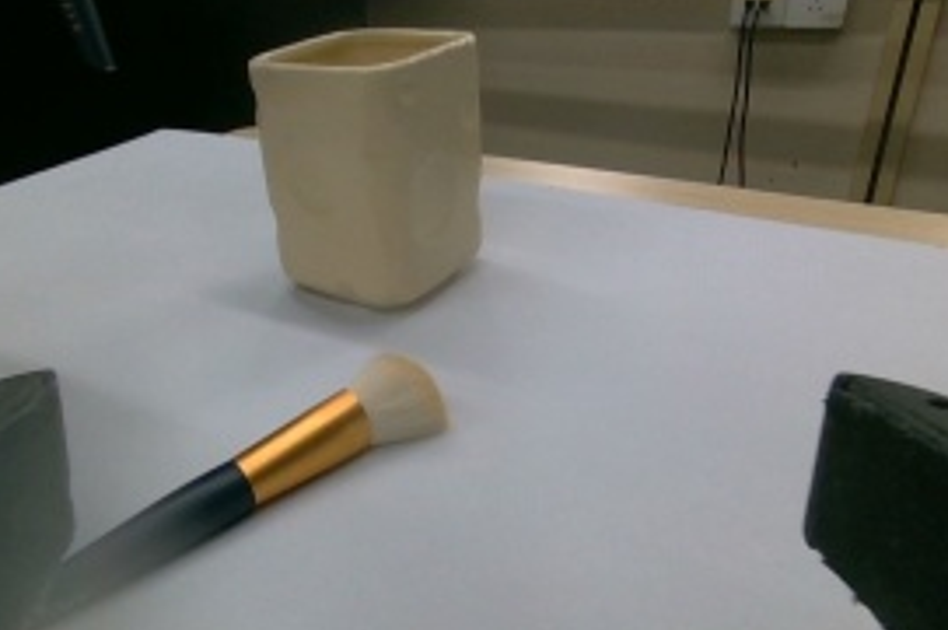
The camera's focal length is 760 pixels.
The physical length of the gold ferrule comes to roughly 2 in.
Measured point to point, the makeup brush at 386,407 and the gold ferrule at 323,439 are 1 in apart.
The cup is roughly 4 in across.
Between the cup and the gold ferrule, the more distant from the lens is the cup.
